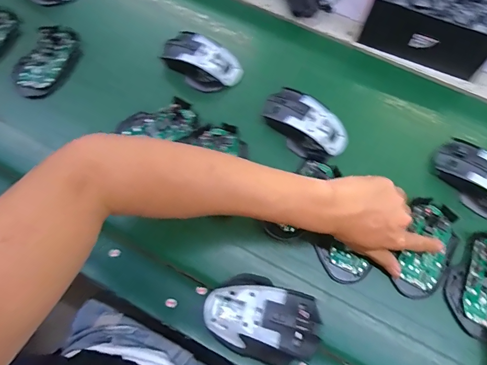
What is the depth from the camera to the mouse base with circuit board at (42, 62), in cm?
51.0
